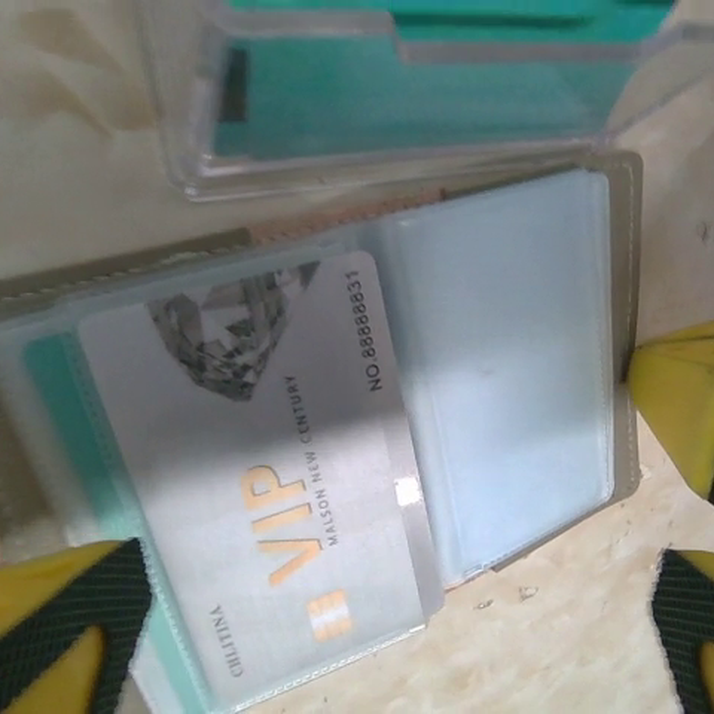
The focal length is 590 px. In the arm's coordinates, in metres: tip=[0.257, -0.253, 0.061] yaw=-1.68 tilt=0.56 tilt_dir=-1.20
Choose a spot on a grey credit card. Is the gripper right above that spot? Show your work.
Grey credit card: at (265, 476)
Where the gripper would land: (318, 491)
Offset right in the image ≈ -0.011 m
Offset up in the image ≈ 0.005 m
Image right, in the arm's axes = (cos(yaw), sin(yaw)) = (cos(-1.68), sin(-1.68)) = (-0.109, -0.994)
Image up, in the arm's axes = (-sin(yaw), cos(yaw)) = (0.994, -0.109)
Move = offset right × image right + offset up × image up = -0.011 × (-0.109, -0.994) + 0.005 × (0.994, -0.109) = (0.006, 0.010) m
Target = tip + move = (0.257, -0.253) + (0.006, 0.010) = (0.263, -0.243) m
Distance to move = √(0.006² + 0.010²) = 0.012 m
Lined up (within 0.02 m)? 0.012 < 0.02, so yes
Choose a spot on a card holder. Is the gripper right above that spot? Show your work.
Card holder: at (527, 342)
Where the gripper would land: (318, 491)
Offset right in the image ≈ 0.055 m
Offset up in the image ≈ 0.028 m
Image right, in the arm's axes = (cos(yaw), sin(yaw)) = (cos(-1.68), sin(-1.68)) = (-0.109, -0.994)
Image up, in the arm's axes = (-sin(yaw), cos(yaw)) = (0.994, -0.109)
Move = offset right × image right + offset up × image up = 0.055 × (-0.109, -0.994) + 0.028 × (0.994, -0.109) = (0.022, -0.058) m
Target = tip + move = (0.257, -0.253) + (0.022, -0.058) = (0.279, -0.311) m
Distance to move = √(0.022² + (-0.058)²) = 0.062 m
Lined up (within 0.02 m)? 0.062 ≥ 0.02, so no
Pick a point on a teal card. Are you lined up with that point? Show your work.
Teal card: at (76, 409)
Where the gripper would land: (318, 491)
Offset right in the image ≈ -0.044 m
Offset up in the image ≈ 0.023 m
Image right, in the arm's axes = (cos(yaw), sin(yaw)) = (cos(-1.68), sin(-1.68)) = (-0.109, -0.994)
Image up, in the arm's axes = (-sin(yaw), cos(yaw)) = (0.994, -0.109)
Move = offset right × image right + offset up × image up = -0.044 × (-0.109, -0.994) + 0.023 × (0.994, -0.109) = (0.028, 0.041) m
Target = tip + move = (0.257, -0.253) + (0.028, 0.041) = (0.285, -0.212) m
Distance to move = √(0.028² + 0.041²) = 0.050 m
Lined up (within 0.02 m)? 0.050 ≥ 0.02, so no
